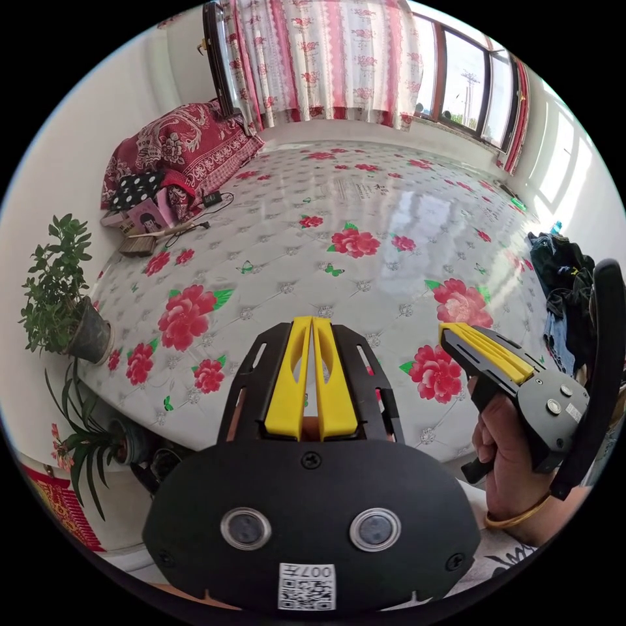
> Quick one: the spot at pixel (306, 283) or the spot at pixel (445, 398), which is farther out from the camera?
The spot at pixel (306, 283)
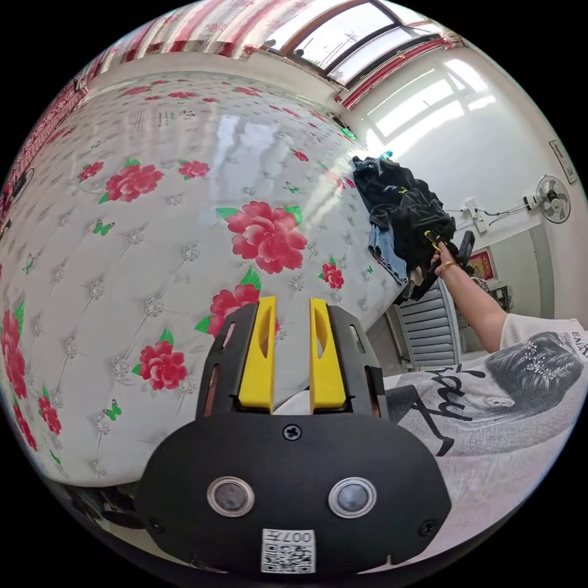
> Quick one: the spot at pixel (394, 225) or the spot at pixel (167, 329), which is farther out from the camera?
The spot at pixel (394, 225)
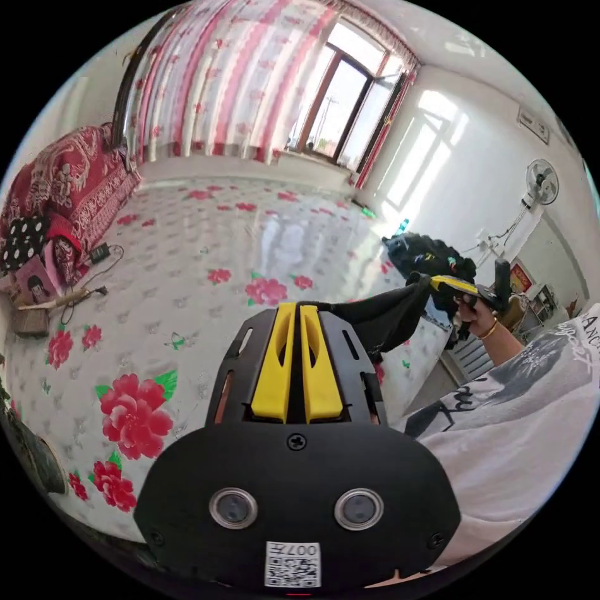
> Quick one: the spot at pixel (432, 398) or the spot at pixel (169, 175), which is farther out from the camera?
The spot at pixel (432, 398)
